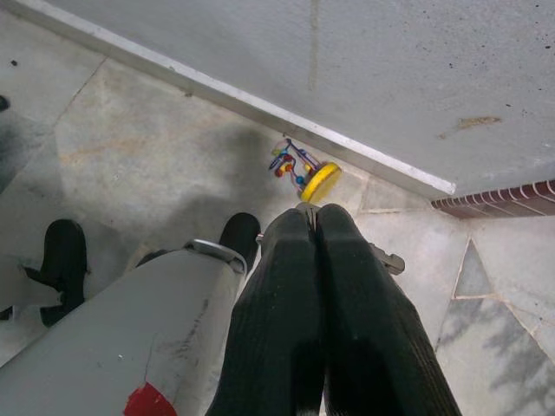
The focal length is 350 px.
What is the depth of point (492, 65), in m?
0.286
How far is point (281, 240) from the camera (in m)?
0.074
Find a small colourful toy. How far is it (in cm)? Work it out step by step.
Position in the image: (303, 168)
Edges: (273, 157), (331, 189)
Apparent size = sqrt((331 - 273)^2 + (189 - 157)^2) = 66 px
Actual size ≈ 12.4 cm
Distance from the camera = focal length * actual size / apparent size = 350 * 12.4 / 66 = 65.8 cm
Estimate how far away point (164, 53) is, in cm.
56.8
